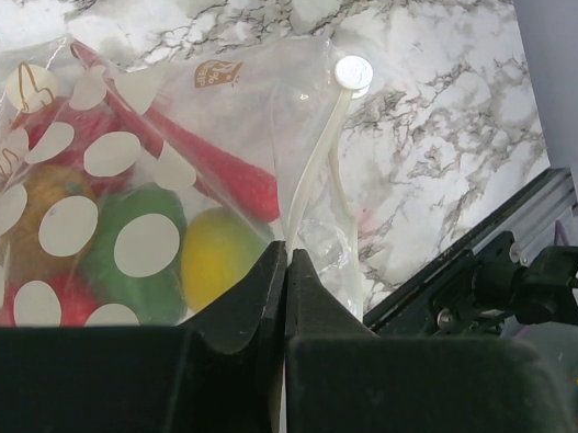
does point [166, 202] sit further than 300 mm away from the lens No
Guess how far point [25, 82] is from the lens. 279 mm
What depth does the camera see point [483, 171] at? 598 mm
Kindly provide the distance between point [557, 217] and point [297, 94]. 709 mm
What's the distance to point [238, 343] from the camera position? 68 mm
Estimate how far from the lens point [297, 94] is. 176 mm
